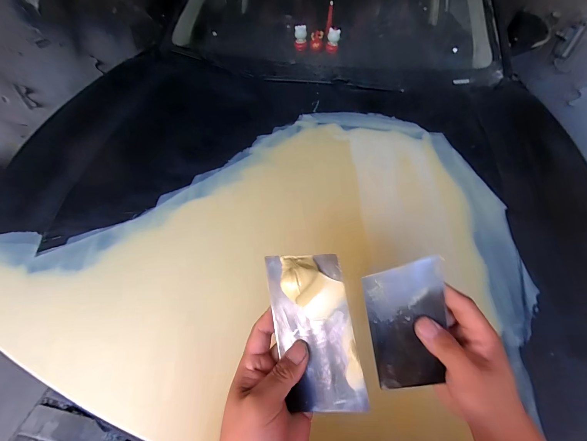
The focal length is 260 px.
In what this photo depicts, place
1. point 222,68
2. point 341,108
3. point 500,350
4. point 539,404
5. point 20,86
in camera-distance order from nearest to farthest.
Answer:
point 500,350
point 539,404
point 341,108
point 222,68
point 20,86

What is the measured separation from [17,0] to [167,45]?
1567mm

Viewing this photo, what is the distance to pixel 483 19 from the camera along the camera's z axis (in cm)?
108.7

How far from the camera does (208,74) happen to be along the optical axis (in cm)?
92.2

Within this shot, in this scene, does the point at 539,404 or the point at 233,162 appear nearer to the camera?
the point at 539,404

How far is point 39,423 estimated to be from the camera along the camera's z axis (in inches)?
43.03

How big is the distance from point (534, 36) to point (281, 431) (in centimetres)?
181.5

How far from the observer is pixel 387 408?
0.65 metres

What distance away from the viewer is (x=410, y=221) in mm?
496

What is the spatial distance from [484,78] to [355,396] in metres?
1.26

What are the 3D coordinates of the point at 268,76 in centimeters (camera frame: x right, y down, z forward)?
(-9.4, -53.7, 98.0)

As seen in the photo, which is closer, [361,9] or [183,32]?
[183,32]

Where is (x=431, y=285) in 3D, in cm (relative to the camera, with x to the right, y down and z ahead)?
(12.8, 6.0, 24.5)

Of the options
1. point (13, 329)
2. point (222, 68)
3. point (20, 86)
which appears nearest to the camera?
point (13, 329)

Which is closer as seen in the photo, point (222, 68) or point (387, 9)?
point (222, 68)

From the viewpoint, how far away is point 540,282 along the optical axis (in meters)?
0.44

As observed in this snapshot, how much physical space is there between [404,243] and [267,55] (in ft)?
3.11

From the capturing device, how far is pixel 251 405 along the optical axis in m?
0.20

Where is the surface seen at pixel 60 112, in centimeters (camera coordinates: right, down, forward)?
(-71.7, -33.1, 80.9)

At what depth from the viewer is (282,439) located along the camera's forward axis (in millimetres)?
199

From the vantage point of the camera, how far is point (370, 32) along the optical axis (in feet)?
6.91

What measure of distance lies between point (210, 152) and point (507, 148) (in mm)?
729

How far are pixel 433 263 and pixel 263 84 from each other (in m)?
0.89
